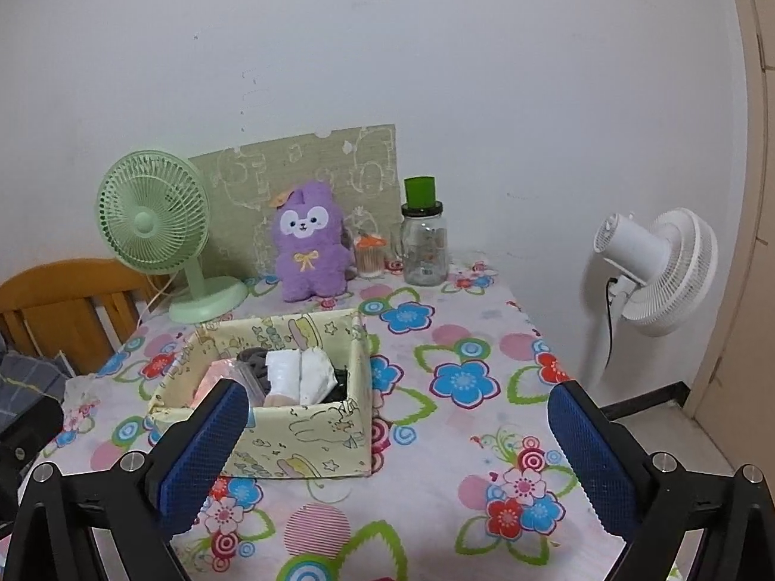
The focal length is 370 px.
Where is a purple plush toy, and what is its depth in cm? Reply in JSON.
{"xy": [312, 264], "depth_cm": 62.5}
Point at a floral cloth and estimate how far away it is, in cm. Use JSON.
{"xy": [471, 536], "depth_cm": 23.5}
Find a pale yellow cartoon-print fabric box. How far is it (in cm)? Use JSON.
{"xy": [292, 442], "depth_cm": 27.2}
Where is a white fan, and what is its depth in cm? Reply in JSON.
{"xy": [666, 261], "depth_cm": 59.9}
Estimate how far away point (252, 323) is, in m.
0.391
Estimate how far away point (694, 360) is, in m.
1.014
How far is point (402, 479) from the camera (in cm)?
29.7
